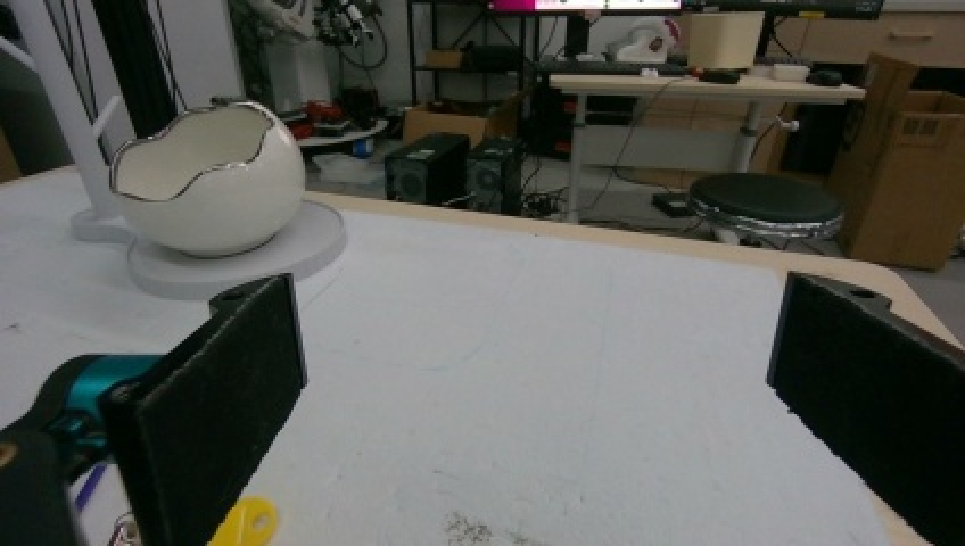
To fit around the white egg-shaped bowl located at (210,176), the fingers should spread 12.7 cm.
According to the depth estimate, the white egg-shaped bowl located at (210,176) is 32.4 cm from the camera.
